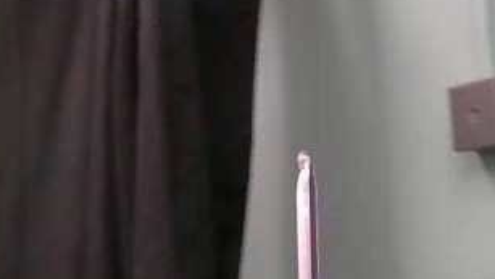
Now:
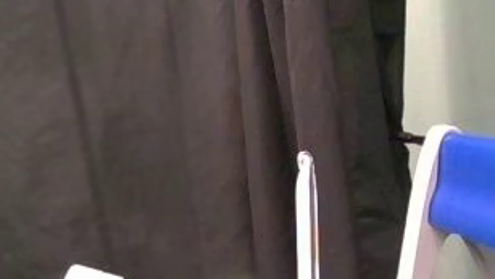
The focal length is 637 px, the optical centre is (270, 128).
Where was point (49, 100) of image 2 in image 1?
out of view
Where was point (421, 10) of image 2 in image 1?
[262, 201]
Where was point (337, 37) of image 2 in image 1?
[182, 241]
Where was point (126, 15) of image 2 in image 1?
out of view
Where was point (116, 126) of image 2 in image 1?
out of view
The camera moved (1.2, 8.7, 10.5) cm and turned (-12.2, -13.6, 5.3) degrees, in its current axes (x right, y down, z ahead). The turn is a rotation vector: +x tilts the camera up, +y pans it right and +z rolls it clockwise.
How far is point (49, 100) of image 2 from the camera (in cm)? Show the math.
Match in image 1: out of view, so can't triangulate
Depth by eye ~ 113.2 cm
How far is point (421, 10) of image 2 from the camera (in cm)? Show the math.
Match in image 1: (262, 201)
Lens distortion: small
Corrected for the turn = (262, 201) rotated by (12.2, 13.6, -5.3) degrees = (417, 58)
Shift in y = 58 - 10 = 48 px
Pixels from centre = 58 - 128 = -70 px
Depth = (focal length * move down - pixels from centre * move ahead) / shift = (637 * 8.7 - (-70) * 10.5) / 48 = (5541.9 - (-735)) / 48 = 6276.9 / 48 = 130.8 cm
